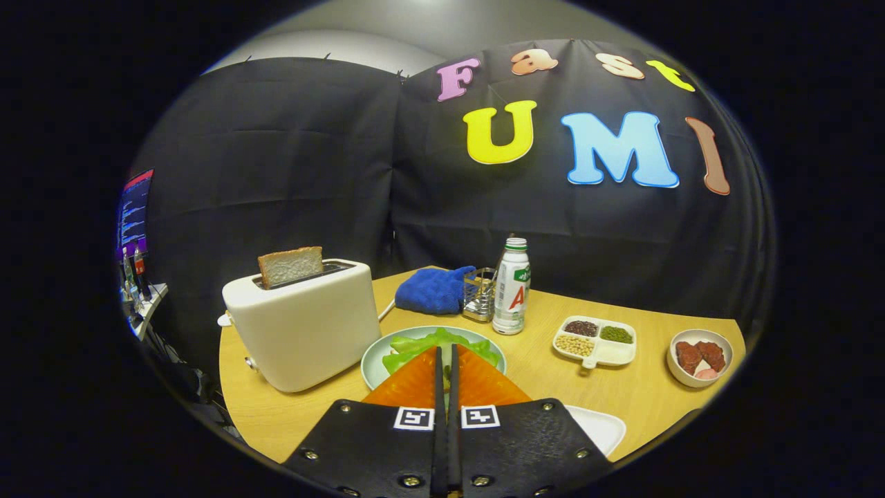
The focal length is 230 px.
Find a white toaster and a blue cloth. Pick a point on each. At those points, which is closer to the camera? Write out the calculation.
White toaster: at (305, 322), depth ≈ 22.2 cm
Blue cloth: at (431, 291), depth ≈ 51.2 cm
Comparison: 22.2 < 51.2
Closer to the camera: white toaster
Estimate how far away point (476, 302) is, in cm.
48.3
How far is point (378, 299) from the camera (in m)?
0.565
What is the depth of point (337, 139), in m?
0.827
